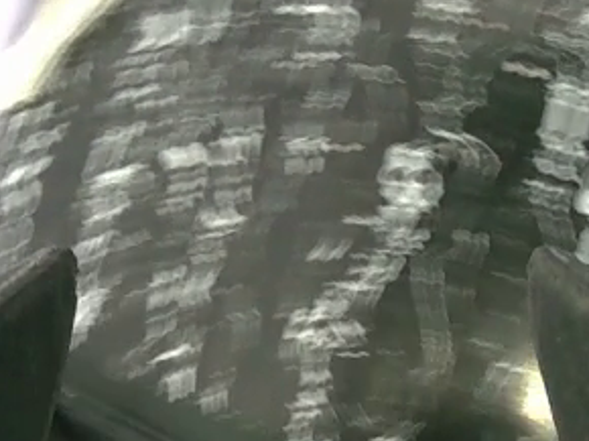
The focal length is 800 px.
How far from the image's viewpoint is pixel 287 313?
0.548 m

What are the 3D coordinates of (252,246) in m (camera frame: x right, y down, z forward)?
(-0.030, 0.019, 0.585)

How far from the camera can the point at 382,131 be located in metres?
0.539

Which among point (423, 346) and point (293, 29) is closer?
point (423, 346)

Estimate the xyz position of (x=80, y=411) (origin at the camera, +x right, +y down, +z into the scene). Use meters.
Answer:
(-0.169, 0.150, 0.643)

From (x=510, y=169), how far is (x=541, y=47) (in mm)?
79

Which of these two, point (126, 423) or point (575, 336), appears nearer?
point (575, 336)

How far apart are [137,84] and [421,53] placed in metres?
0.302

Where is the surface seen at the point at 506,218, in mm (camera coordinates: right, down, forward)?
(125, -1, 466)

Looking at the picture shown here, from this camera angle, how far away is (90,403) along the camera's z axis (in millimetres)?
645

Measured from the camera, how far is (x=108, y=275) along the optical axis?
2.226ft

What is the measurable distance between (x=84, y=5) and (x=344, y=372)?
18.83 inches

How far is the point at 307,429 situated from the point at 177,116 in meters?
0.296

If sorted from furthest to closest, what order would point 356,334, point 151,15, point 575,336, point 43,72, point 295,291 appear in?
point 43,72
point 151,15
point 295,291
point 356,334
point 575,336

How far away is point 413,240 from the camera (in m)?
0.502

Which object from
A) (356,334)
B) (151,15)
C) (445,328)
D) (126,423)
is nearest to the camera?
(445,328)

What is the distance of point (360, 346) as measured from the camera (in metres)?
0.506

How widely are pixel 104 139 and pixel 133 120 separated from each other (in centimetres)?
3.8

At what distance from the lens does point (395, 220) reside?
0.514 m

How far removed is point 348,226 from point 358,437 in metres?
0.135

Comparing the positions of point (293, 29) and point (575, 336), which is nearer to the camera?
point (575, 336)

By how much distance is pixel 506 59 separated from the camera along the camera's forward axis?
493mm

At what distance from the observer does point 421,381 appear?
47.3 cm
